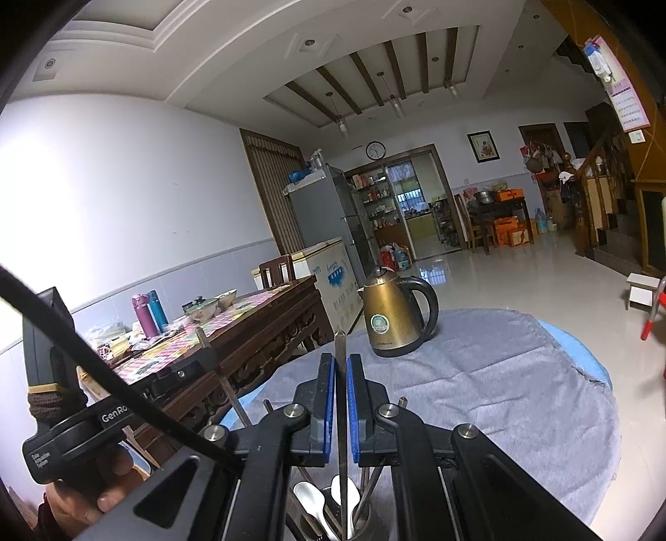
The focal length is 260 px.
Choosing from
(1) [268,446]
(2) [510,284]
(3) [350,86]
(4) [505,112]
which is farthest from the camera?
(4) [505,112]

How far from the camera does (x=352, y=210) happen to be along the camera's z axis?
11.219ft

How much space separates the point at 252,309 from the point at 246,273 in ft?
5.007

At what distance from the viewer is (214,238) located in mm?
1955

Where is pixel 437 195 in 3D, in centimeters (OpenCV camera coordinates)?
(193.6, -187.6, 439.9)

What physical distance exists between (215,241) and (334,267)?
1.142m

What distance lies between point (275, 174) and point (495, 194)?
3274 millimetres

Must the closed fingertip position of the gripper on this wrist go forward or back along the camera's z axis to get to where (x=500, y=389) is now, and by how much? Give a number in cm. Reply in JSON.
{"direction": "forward", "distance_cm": 24.8}

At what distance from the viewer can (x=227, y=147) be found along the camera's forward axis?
2.251m

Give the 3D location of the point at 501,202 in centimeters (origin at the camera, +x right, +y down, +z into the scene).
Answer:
(253.1, -140.2, 317.0)

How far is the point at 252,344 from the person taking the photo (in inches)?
29.96

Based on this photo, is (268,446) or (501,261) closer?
(268,446)

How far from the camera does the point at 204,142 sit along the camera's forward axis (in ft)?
6.354

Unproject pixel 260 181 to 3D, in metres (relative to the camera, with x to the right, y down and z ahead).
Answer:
(-0.891, -1.313, 2.712)

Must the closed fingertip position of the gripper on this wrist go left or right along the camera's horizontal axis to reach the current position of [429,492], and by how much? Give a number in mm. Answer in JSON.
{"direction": "right", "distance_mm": 22}

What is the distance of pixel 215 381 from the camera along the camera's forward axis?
1.977ft

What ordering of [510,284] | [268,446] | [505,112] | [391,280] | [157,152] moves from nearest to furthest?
1. [268,446]
2. [391,280]
3. [157,152]
4. [510,284]
5. [505,112]

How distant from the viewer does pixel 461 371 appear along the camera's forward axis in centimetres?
48.2

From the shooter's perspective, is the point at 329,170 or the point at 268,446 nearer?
the point at 268,446

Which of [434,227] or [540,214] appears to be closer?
[540,214]

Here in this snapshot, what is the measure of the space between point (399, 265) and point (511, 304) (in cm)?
265.6

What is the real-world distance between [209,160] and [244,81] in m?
0.886

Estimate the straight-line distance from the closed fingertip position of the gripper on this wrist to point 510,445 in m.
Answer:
0.340

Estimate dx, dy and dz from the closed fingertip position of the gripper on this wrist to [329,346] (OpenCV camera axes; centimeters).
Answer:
(-2.4, 14.2, 72.3)

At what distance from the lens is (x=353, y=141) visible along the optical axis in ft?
13.959

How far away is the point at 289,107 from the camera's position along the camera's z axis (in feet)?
8.719

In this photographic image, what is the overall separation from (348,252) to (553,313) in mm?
2343
